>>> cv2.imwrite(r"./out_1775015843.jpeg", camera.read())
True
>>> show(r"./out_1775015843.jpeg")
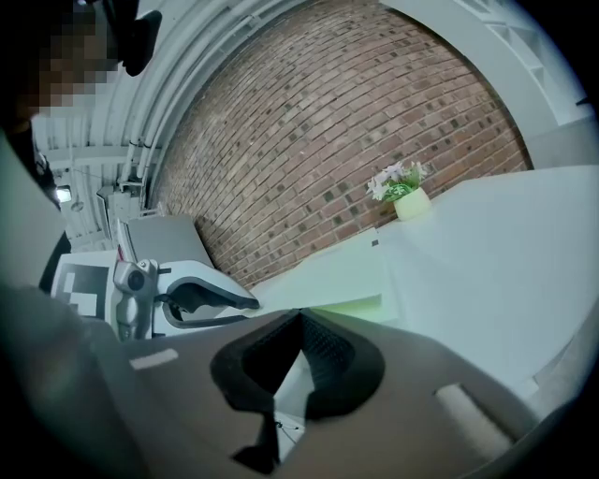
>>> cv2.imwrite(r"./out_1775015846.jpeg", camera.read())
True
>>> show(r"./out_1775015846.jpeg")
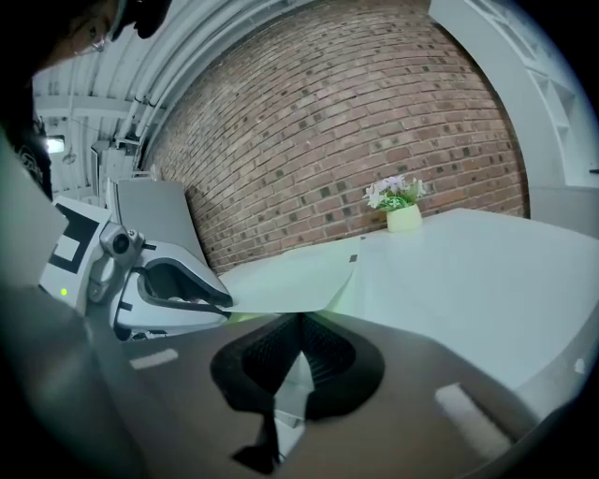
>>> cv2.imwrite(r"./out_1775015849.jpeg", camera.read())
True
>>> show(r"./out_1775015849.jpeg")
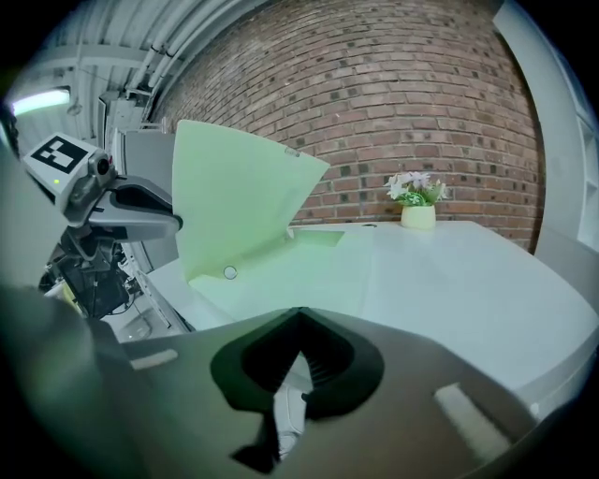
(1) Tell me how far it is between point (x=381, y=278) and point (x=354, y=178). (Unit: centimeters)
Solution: About 48.5 centimeters, straight-line.
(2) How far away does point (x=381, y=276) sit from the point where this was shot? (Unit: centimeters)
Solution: Its depth is about 23.0 centimeters.
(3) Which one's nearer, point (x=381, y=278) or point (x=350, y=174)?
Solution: I'd say point (x=381, y=278).
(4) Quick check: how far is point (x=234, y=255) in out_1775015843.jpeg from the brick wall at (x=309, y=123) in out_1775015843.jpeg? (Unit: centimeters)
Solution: The distance is about 93.9 centimeters.
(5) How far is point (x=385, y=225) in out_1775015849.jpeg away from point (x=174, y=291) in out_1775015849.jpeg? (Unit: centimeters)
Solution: roughly 70.9 centimeters
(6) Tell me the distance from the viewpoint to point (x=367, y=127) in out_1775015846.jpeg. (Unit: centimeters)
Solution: It's 48.5 centimeters away.
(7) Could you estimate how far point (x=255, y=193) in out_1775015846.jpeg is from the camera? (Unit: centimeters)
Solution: Roughly 75.2 centimeters.
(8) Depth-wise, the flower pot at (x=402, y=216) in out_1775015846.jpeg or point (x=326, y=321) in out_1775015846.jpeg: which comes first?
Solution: That's point (x=326, y=321) in out_1775015846.jpeg.
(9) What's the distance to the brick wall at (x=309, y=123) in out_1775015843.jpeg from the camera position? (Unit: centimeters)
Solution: It's about 57.3 centimeters away.
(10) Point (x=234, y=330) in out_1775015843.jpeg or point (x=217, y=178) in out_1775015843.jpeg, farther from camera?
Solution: Point (x=217, y=178) in out_1775015843.jpeg is further away.
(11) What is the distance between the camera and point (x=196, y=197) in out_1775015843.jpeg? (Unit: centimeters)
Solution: Roughly 100.9 centimeters from the viewpoint.
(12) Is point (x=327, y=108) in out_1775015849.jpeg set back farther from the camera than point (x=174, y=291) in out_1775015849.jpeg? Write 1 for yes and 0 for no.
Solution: 1
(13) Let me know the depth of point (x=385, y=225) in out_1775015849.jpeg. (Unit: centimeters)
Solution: Somewhere near 49.0 centimeters.
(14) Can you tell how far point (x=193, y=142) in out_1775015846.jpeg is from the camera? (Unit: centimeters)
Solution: About 84.2 centimeters from the camera.
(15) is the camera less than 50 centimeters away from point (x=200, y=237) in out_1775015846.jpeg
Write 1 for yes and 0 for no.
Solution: 0
